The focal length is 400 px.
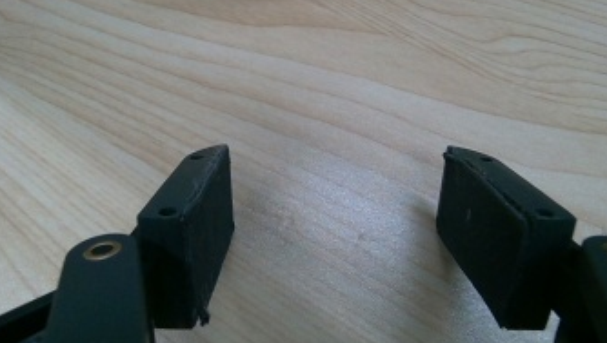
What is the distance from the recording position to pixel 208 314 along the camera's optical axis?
0.313 feet

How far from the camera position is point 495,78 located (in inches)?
5.16

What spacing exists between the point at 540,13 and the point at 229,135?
0.125 metres

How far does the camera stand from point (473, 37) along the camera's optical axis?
5.52 inches

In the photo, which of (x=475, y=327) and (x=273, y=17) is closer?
(x=475, y=327)

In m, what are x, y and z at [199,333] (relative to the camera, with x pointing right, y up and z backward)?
(-0.025, -0.038, -0.094)

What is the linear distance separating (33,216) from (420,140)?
0.112m

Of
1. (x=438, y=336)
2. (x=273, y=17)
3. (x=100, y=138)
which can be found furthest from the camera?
(x=273, y=17)

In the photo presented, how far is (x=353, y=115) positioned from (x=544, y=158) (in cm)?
5.8

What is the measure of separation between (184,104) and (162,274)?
0.075 metres

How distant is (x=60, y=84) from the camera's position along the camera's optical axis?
130 mm

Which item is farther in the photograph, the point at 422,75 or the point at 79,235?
the point at 422,75

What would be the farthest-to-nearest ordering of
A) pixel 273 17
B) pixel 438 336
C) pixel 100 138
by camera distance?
pixel 273 17, pixel 100 138, pixel 438 336

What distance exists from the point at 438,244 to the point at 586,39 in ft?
0.330

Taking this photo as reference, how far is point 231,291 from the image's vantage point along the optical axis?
0.099m

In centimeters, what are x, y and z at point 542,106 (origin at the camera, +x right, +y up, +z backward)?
(7.7, 2.1, -12.6)

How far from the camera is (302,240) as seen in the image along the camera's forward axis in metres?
0.105

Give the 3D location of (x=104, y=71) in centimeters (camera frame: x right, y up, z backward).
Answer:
(-6.7, 3.4, -13.2)

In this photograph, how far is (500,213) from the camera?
67 mm

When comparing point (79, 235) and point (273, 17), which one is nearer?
point (79, 235)

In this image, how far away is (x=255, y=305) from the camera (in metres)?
0.097

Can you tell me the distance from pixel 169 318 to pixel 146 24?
11.5cm

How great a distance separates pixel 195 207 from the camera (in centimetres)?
6.5
